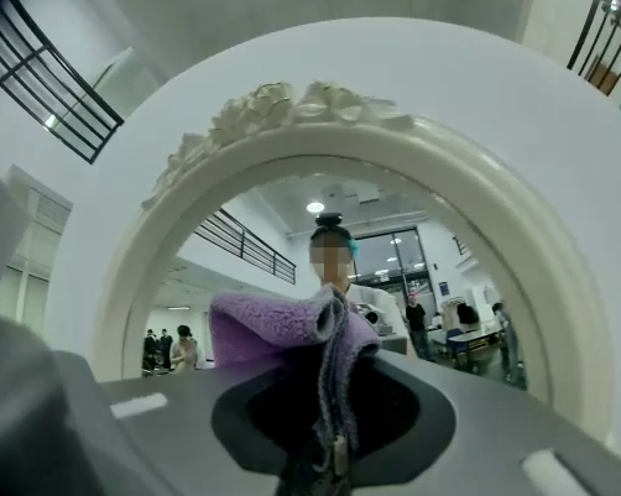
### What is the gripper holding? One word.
Cloth

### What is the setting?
It is a large, bright indoor hall with white walls and black railings above, seen partly in a mirror.

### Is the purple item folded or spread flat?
Folded over

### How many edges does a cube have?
A cube has twelve edges.

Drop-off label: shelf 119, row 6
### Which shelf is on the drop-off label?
Shelf 119

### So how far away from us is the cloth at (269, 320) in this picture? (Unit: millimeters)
89

